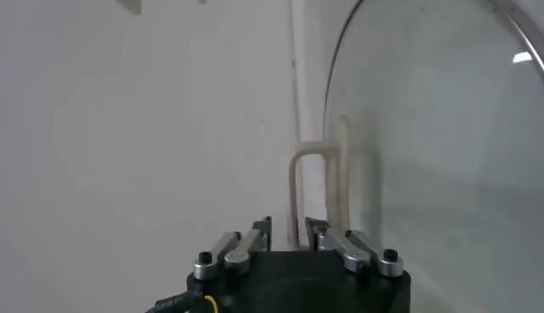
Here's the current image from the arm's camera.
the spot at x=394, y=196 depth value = 8 inches
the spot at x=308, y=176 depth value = 21 inches
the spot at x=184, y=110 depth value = 22 inches
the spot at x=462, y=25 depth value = 5 inches
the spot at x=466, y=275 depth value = 5 inches
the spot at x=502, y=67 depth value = 4 inches
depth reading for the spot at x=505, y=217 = 4 inches
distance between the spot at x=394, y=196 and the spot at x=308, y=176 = 13 inches
